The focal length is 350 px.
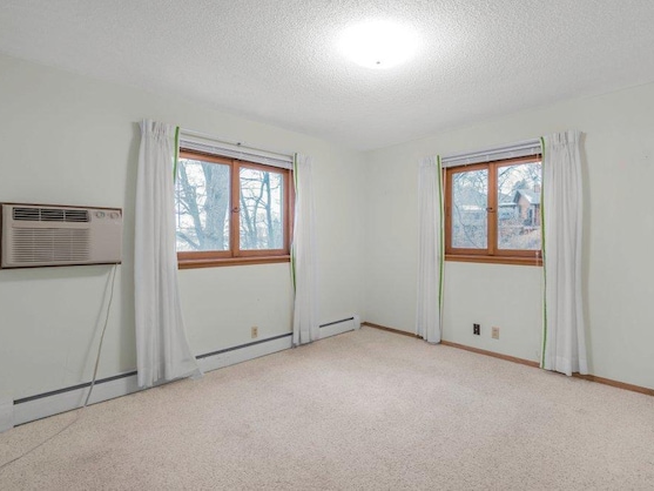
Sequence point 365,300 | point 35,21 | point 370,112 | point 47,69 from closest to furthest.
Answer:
1. point 35,21
2. point 47,69
3. point 370,112
4. point 365,300

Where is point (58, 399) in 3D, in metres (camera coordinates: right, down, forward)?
(-1.81, 1.04, 2.38)

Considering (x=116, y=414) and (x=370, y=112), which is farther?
(x=370, y=112)

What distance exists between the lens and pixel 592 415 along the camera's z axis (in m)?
2.31

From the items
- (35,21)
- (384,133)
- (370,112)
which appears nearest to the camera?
(35,21)

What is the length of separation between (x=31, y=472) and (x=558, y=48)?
3775 millimetres

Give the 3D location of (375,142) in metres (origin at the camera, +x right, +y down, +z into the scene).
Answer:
(0.60, -1.26, 4.30)

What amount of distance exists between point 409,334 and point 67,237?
3505 mm

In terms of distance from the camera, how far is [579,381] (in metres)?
2.85

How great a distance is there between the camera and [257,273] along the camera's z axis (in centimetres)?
360

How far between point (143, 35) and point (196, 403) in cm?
241

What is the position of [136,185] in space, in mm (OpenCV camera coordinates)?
(-1472, -468, 2736)

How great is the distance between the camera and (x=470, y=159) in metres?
3.62

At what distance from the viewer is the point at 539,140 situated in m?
3.12

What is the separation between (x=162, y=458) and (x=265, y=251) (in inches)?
85.6

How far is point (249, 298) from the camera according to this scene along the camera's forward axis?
139 inches

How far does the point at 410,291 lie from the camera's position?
4.22m

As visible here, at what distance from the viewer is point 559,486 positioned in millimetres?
1650

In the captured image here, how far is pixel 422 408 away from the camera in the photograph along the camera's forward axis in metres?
2.44

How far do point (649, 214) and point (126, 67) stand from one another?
156 inches

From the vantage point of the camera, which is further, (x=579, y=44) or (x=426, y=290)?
(x=426, y=290)

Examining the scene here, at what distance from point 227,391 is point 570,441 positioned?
2302 mm

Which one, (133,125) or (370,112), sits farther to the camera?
(370,112)
